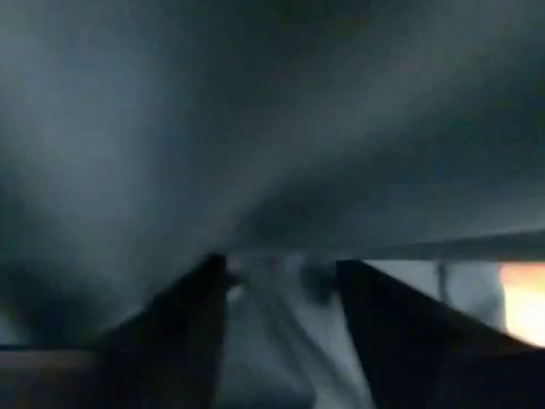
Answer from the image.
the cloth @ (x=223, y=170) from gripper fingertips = 3.4 centimeters.
